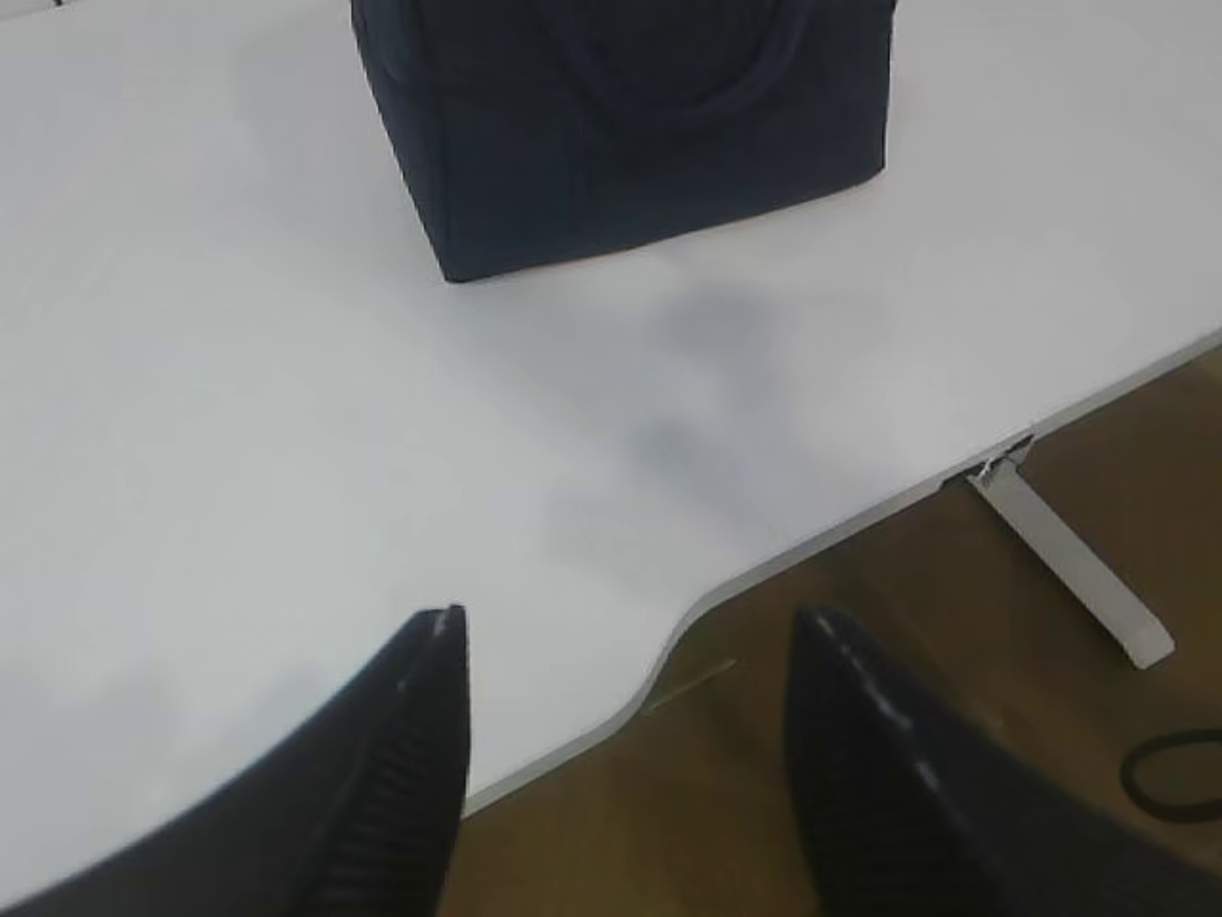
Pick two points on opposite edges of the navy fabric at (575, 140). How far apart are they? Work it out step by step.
True span ≈ 24.4 cm
Opposite edges: (392, 140), (883, 140)
Span in pixels = 883 − 392 = 491 px
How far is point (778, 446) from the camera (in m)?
0.397
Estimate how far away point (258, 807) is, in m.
0.073
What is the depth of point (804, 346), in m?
0.435
